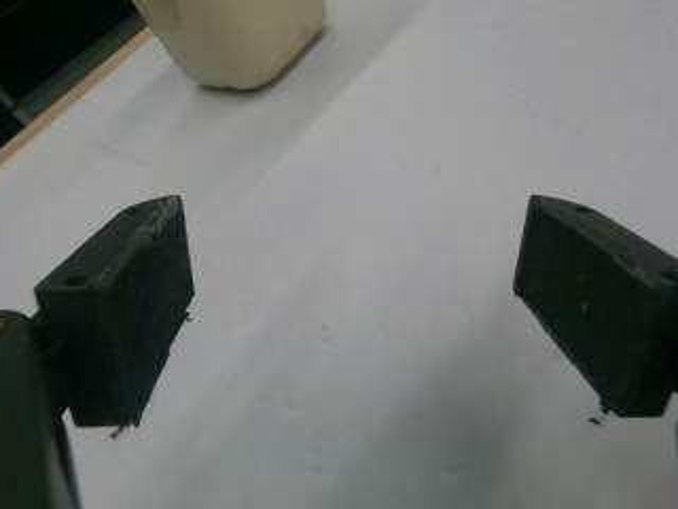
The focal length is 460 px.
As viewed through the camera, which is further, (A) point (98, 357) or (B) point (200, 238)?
(B) point (200, 238)

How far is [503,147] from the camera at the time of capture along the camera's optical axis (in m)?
0.17

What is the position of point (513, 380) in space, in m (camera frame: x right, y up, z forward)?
(0.047, -0.034, 0.124)

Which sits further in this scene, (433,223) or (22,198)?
(22,198)

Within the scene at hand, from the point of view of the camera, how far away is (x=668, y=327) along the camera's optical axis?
0.240 feet

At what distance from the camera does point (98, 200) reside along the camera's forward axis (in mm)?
258

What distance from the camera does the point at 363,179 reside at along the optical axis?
0.628ft

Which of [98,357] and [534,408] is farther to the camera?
[534,408]

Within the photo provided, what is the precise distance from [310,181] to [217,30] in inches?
3.95

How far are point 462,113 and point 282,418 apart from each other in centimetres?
14.1

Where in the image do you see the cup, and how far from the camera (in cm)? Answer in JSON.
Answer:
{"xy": [236, 37], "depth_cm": 23.6}

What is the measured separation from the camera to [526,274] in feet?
0.35

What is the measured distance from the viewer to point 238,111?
262 millimetres

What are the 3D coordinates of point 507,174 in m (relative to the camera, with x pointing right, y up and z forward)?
(0.061, 0.029, 0.166)

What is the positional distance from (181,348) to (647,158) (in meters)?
0.17

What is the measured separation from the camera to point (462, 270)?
149mm

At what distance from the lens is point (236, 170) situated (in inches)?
8.93

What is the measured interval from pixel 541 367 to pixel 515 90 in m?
0.12
